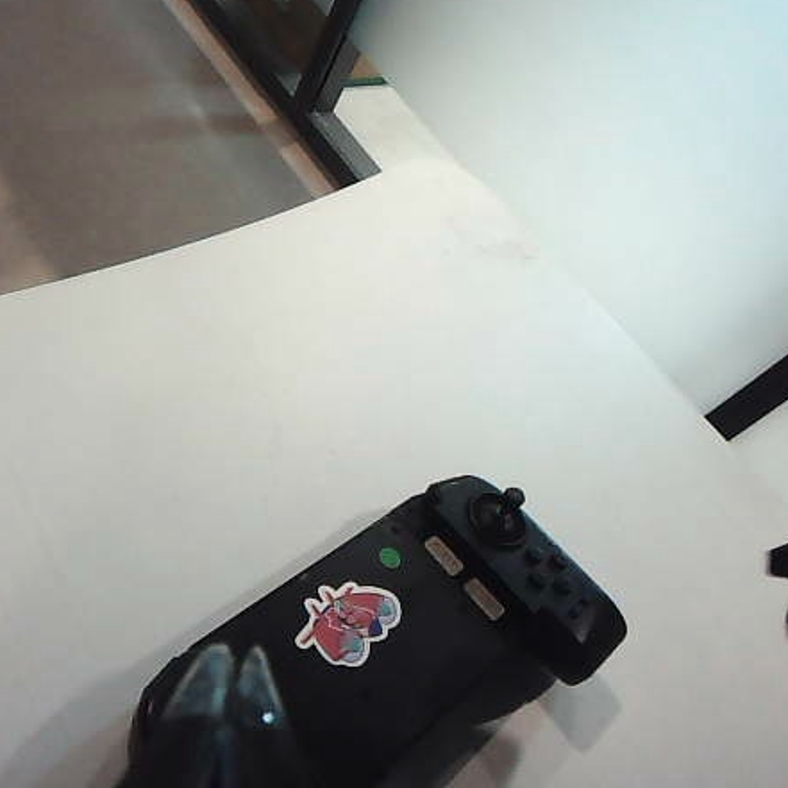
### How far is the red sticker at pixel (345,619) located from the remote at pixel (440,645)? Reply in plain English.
The Euclidean distance from the red sticker to the remote measures 4.3 centimetres.

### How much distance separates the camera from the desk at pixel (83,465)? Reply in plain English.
The distance between the lens and the desk is 37.1 centimetres.

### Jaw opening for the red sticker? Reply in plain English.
The width of the red sticker is 3.4 centimetres.

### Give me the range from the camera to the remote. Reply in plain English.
The camera is separated from the remote by 34.4 centimetres.

